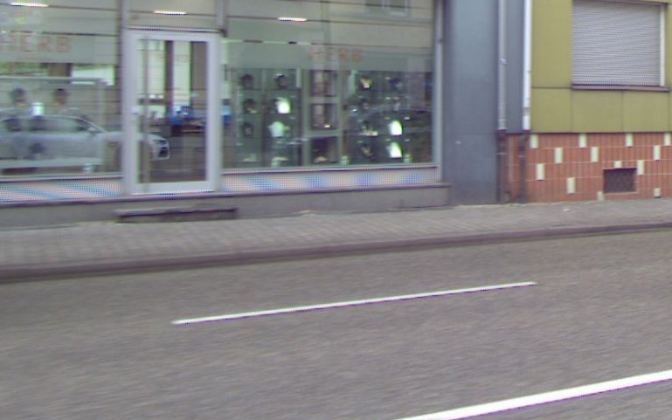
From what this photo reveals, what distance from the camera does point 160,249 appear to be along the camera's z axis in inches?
386

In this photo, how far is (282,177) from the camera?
42.9ft

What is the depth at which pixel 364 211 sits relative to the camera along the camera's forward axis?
39.4 ft

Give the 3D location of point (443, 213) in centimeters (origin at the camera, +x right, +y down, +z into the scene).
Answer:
(148, 6, 1192)

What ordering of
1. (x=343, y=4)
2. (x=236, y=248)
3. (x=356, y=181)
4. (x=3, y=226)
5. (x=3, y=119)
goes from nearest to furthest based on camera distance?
1. (x=236, y=248)
2. (x=3, y=226)
3. (x=3, y=119)
4. (x=356, y=181)
5. (x=343, y=4)

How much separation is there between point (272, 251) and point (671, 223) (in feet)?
18.0

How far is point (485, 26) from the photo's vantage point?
1341 centimetres

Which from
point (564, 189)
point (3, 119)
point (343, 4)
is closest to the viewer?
point (3, 119)

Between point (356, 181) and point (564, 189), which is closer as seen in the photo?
point (356, 181)

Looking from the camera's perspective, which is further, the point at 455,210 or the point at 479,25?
the point at 479,25

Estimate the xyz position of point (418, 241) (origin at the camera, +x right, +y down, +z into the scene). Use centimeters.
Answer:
(101, 37, 1054)

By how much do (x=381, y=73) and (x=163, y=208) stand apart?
77.1 ft

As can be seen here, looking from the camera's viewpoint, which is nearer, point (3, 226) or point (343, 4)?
point (3, 226)

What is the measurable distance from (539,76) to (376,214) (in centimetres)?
405

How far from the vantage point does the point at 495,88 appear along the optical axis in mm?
13511

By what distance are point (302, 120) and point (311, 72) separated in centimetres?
73

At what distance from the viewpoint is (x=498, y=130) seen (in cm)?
1357

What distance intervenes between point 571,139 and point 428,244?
502 cm

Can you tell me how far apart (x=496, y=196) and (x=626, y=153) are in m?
2.81

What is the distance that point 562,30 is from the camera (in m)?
13.9

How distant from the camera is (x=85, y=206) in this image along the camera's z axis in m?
11.9

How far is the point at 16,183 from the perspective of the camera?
12.0 meters

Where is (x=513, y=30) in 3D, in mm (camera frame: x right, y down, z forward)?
(2843, -2779, 13566)
